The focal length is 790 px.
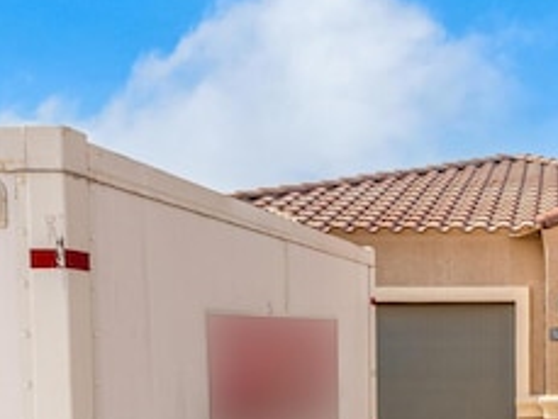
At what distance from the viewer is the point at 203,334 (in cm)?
542

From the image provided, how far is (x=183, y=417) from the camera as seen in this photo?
16.8 feet

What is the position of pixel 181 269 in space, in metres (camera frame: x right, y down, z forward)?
(-0.57, 0.39, 5.20)

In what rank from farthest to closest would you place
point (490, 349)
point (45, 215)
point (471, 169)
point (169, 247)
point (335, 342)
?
point (471, 169), point (490, 349), point (335, 342), point (169, 247), point (45, 215)

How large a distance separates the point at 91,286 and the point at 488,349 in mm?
7593

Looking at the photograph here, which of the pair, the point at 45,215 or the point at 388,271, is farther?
the point at 388,271

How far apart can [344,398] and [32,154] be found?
4822 millimetres

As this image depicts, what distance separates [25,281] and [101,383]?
63 centimetres

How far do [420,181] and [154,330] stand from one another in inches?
394

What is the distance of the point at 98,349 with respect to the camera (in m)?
4.37

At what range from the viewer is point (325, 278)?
767 cm

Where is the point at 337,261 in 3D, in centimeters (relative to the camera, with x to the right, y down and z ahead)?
(60, 53, 805)

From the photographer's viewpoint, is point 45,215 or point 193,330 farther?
point 193,330

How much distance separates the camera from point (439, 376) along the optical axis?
429 inches

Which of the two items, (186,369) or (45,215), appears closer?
(45,215)

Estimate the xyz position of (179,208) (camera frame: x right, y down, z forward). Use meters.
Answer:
(-0.58, 0.01, 5.20)

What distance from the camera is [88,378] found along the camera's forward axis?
426 cm

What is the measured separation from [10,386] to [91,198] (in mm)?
1009

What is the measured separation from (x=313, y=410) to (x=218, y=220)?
7.96ft

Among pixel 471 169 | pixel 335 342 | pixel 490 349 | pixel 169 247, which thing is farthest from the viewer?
pixel 471 169

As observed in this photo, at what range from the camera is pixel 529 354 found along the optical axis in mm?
10459

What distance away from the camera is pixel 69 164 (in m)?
4.28

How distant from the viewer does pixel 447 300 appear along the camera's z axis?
1094 centimetres
